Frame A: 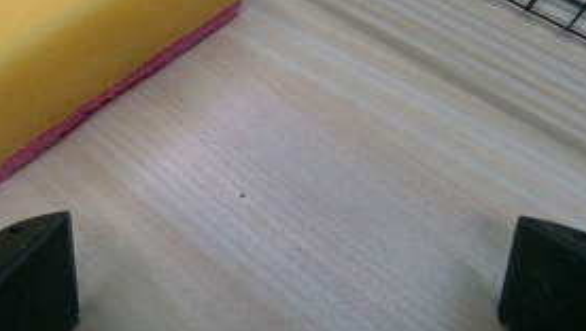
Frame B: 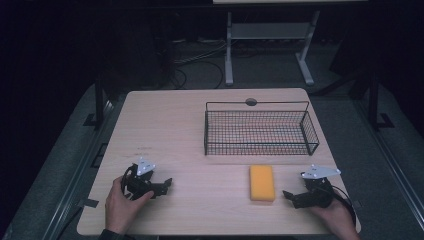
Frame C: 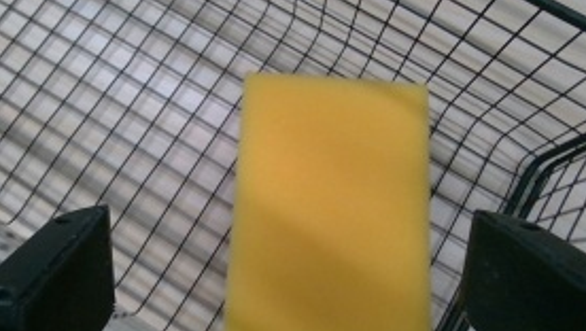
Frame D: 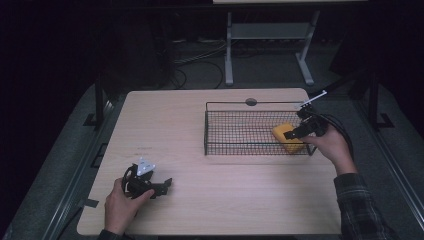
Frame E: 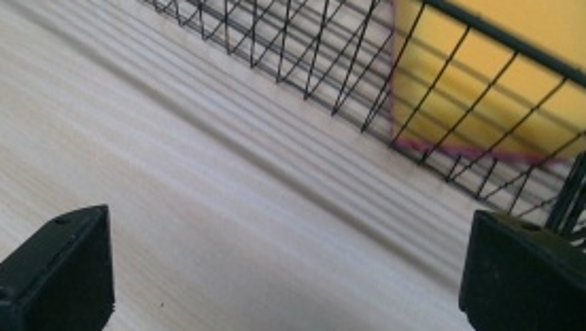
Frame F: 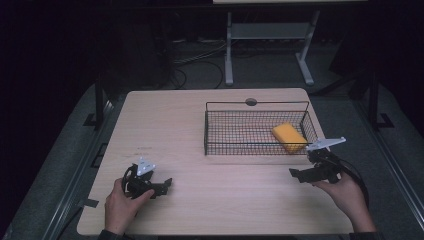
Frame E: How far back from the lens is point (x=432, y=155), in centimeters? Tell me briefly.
By my estimate, point (x=432, y=155) is 19.4 cm from the camera.
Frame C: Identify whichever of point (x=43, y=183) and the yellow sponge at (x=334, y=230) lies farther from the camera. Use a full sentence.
Of the two, point (x=43, y=183) and the yellow sponge at (x=334, y=230), the farther is point (x=43, y=183).
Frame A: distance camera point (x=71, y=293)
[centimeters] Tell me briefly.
The depth of point (x=71, y=293) is 7.7 cm.
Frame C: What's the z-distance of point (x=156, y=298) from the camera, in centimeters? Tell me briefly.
The camera sees point (x=156, y=298) at a depth of 17.8 cm.
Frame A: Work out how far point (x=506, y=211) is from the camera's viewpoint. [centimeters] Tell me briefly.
The z-distance from the camera to point (x=506, y=211) is 11.5 cm.
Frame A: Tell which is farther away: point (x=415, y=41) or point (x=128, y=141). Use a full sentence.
As for point (x=415, y=41) and point (x=128, y=141), the farther away is point (x=415, y=41).
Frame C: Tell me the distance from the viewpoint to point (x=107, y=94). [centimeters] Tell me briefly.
Measured from the camera, point (x=107, y=94) is 19.8 cm away.
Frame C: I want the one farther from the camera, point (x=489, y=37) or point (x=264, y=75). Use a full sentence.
Of point (x=489, y=37) and point (x=264, y=75), the one farther from the camera is point (x=489, y=37).
